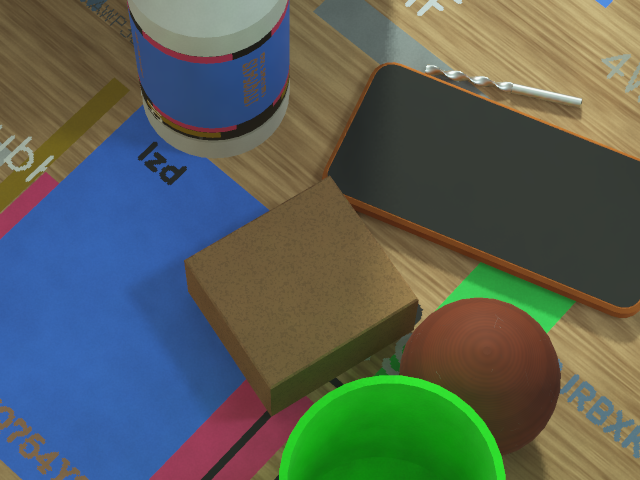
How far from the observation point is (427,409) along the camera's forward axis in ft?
2.24

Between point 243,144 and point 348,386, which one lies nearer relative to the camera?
point 348,386

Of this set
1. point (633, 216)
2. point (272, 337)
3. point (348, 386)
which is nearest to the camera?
point (348, 386)

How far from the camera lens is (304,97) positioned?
0.81m

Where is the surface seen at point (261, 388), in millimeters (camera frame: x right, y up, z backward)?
(-23, -58, -743)

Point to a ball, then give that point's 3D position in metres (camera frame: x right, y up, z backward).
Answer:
[489, 365], at (0.063, -0.046, -0.702)

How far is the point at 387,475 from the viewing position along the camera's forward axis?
0.74 m

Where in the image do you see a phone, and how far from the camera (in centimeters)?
(494, 186), 79.0 centimeters

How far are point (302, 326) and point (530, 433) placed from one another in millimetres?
97

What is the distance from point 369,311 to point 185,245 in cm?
9.2

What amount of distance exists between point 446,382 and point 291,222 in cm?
9.6

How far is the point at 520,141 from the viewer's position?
798mm

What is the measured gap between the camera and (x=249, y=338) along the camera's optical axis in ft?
2.41

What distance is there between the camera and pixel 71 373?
0.76 metres

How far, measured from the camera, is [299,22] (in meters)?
0.83

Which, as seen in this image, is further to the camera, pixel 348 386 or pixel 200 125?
pixel 200 125

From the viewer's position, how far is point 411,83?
808 millimetres

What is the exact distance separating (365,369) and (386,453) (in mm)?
40

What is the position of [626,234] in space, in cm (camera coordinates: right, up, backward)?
(12.6, 0.2, -78.2)
